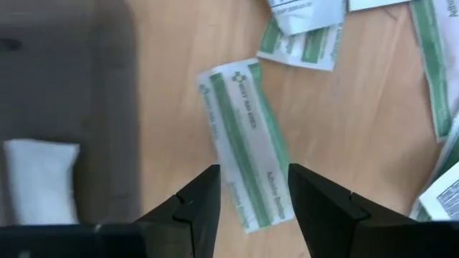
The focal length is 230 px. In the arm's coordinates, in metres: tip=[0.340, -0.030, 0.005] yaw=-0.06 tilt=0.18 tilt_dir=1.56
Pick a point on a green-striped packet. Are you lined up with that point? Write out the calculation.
Green-striped packet: pixel (306, 50)
Spot straight below the gripper: (251, 166)
Error right in the picture ~ 0.023 m
Error up in the picture ~ 0.054 m
Picture right, in the arm's axes = (cos(yaw), sin(yaw)) = (cos(-0.06), sin(-0.06)) = (0.998, -0.060)
Picture up, in the arm's axes = (-sin(yaw), cos(yaw)) = (0.060, 0.998)
Move = error right * picture right + error up * picture up = 0.023 * (0.998, -0.060) + 0.054 * (0.060, 0.998) = (0.026, 0.053) m
Target = tip + move = (0.340, -0.030) + (0.026, 0.053) = (0.366, 0.023) m
Length of the move = sqrt(0.026**2 + 0.053**2) = 0.059 m
Lined up (within 0.02 m)? 0.059 >= 0.02, so no
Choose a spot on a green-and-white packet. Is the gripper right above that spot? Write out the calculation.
Green-and-white packet: pixel (254, 160)
Spot straight below the gripper: (251, 166)
Error right in the picture ~ 0.001 m
Error up in the picture ~ 0.002 m
Picture right, in the arm's axes = (cos(yaw), sin(yaw)) = (cos(-0.06), sin(-0.06)) = (0.998, -0.060)
Picture up, in the arm's axes = (-sin(yaw), cos(yaw)) = (0.060, 0.998)
Move = error right * picture right + error up * picture up = 0.001 * (0.998, -0.060) + 0.002 * (0.060, 0.998) = (0.001, 0.002) m
Target = tip + move = (0.340, -0.030) + (0.001, 0.002) = (0.341, -0.028) m
Length of the move = sqrt(0.001**2 + 0.002**2) = 0.002 m
Lined up (within 0.02 m)? 0.002 < 0.02, so yes
